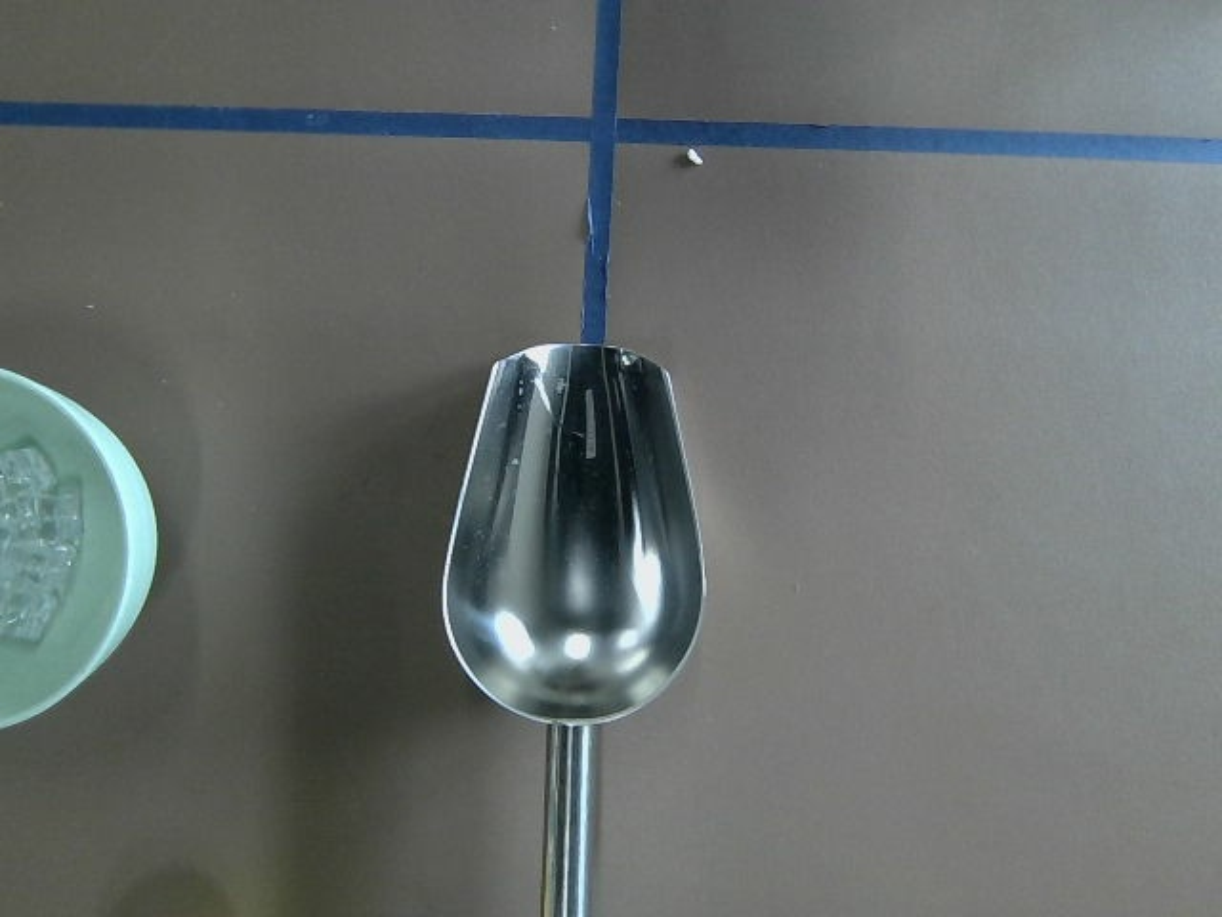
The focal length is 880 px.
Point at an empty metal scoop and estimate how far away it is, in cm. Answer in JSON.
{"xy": [575, 572], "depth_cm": 34.0}
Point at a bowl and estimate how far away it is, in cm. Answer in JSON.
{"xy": [58, 556], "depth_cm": 36.9}
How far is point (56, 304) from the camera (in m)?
0.380
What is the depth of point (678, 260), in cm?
37.2
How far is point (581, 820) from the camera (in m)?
0.322
